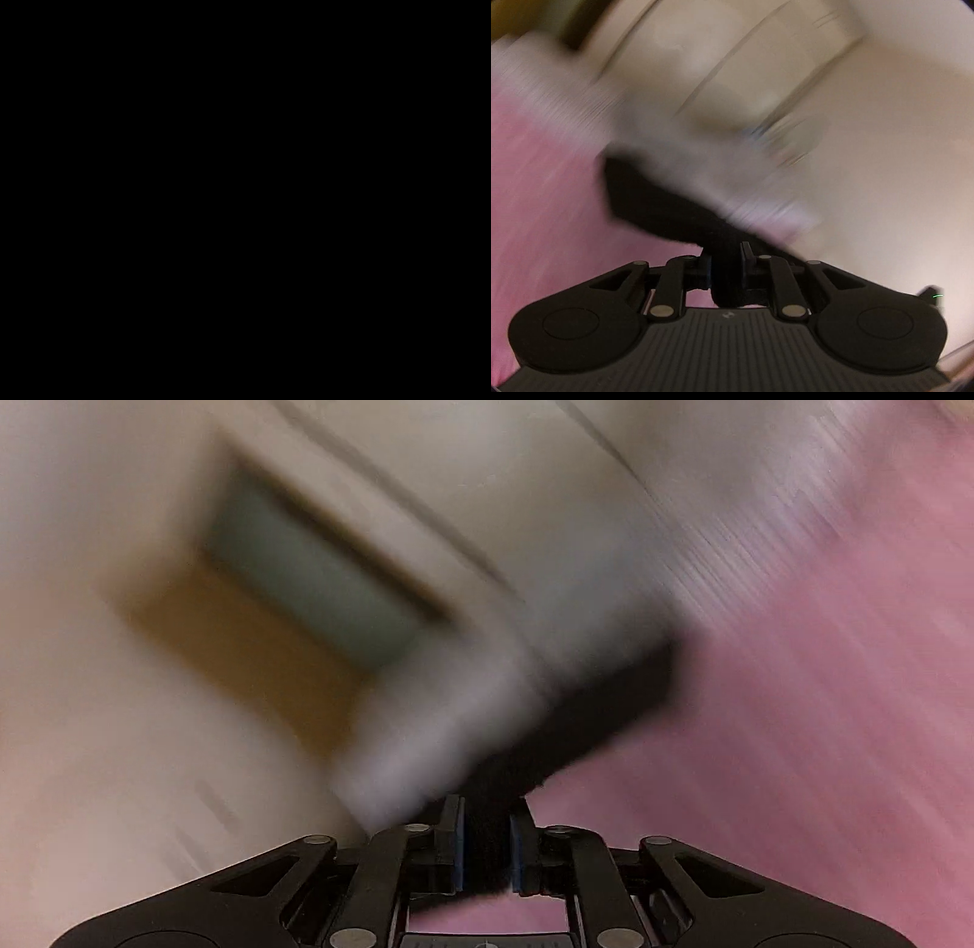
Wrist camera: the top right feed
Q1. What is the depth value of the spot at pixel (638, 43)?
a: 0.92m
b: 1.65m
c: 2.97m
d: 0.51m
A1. b

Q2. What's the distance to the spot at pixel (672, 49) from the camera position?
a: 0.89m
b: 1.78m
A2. b

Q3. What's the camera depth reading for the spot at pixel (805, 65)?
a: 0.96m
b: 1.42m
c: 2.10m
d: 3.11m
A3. c

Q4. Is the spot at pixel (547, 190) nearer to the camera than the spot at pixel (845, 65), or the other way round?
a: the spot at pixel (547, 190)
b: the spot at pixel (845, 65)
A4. a

